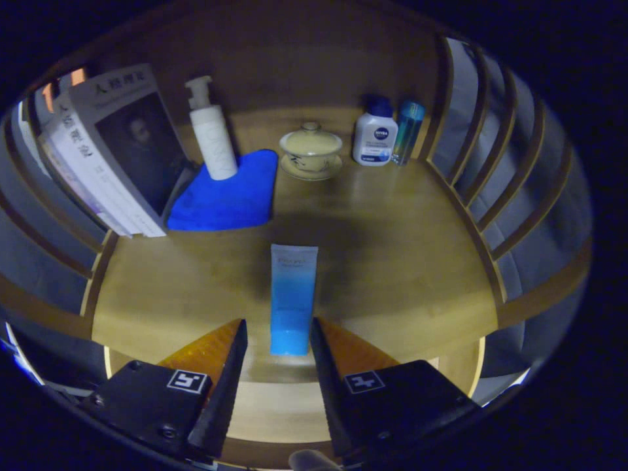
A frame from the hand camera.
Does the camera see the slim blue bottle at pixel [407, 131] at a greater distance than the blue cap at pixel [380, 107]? yes
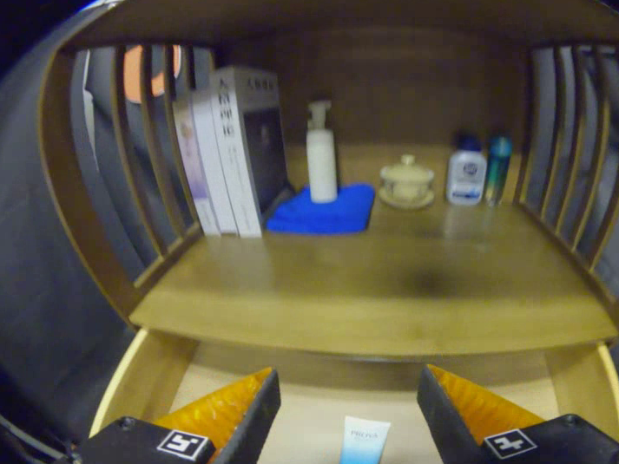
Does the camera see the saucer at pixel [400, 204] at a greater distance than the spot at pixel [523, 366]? yes
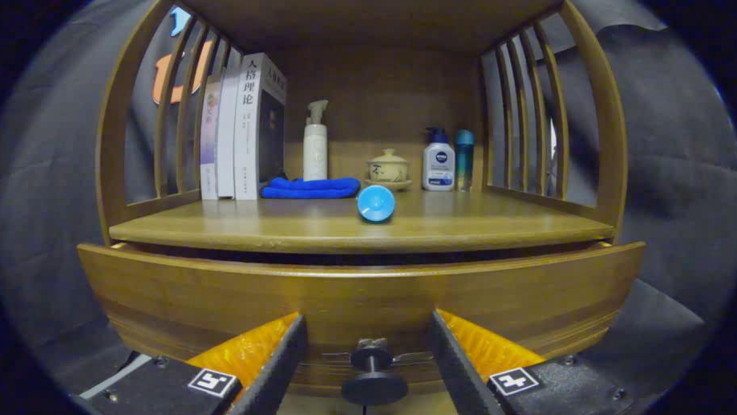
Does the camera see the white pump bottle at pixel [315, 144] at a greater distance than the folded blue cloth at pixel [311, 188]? yes
